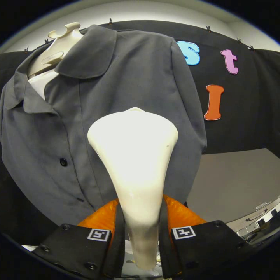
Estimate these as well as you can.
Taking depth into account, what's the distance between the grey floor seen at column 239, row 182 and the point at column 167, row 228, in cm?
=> 36.0 cm
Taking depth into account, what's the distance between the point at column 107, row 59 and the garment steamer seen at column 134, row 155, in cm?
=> 14.6 cm
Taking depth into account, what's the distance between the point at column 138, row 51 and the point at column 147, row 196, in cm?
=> 20.8 cm
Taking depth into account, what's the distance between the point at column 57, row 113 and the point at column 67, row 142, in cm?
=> 5.1 cm
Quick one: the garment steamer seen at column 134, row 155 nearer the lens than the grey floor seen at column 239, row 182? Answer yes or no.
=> yes
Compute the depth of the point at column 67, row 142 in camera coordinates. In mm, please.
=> 170 mm
